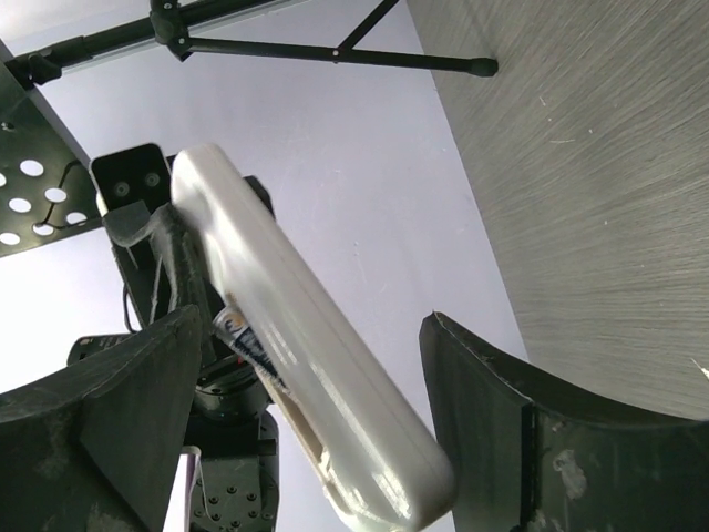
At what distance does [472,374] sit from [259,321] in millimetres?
56

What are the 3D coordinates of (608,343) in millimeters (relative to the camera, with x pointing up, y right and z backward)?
(-69, 227, -444)

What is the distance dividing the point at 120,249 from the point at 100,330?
564 mm

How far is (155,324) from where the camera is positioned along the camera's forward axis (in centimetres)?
12.4

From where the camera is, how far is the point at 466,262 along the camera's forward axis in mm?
740

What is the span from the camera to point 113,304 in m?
0.708

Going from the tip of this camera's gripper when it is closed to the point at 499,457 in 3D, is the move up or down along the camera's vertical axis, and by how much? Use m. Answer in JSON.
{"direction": "down", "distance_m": 0.018}

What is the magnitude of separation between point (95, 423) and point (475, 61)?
0.496 metres

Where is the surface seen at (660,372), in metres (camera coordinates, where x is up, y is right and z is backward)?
(-0.082, 0.234, -0.382)

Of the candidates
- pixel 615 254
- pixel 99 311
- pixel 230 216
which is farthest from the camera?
pixel 99 311

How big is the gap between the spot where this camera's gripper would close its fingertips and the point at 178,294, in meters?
0.046

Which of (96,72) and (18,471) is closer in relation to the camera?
(18,471)

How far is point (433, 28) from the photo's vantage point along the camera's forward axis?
62.2 cm

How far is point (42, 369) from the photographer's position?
69.6 cm

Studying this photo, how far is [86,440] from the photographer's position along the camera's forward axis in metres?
0.075

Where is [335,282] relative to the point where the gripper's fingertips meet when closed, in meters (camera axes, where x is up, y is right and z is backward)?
(-0.007, -0.017, -0.579)

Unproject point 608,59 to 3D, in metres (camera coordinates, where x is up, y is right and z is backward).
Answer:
(0.139, 0.170, -0.331)

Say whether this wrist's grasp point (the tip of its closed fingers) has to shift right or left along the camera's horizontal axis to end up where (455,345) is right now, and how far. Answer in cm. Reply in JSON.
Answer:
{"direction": "right", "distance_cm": 3.8}

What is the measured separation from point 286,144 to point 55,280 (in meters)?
0.414

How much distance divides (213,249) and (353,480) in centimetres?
7.8

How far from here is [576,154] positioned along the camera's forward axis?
0.403 metres

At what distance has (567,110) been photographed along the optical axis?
1.294 feet

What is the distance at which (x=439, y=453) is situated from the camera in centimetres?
10.3

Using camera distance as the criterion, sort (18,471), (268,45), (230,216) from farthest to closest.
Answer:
(268,45) > (230,216) > (18,471)

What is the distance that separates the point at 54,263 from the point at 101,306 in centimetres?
10.0

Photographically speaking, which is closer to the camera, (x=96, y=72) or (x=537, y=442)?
(x=537, y=442)

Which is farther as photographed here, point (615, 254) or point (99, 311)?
point (99, 311)
